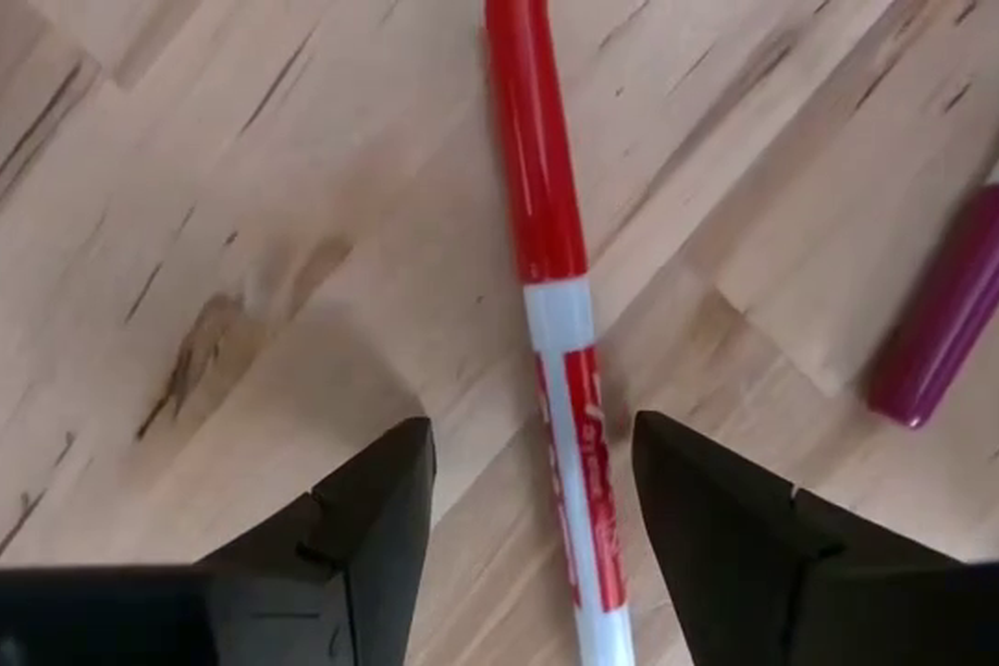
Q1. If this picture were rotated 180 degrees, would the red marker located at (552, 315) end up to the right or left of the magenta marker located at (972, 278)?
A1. Right.

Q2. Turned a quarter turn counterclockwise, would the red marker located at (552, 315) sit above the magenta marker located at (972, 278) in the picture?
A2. No.

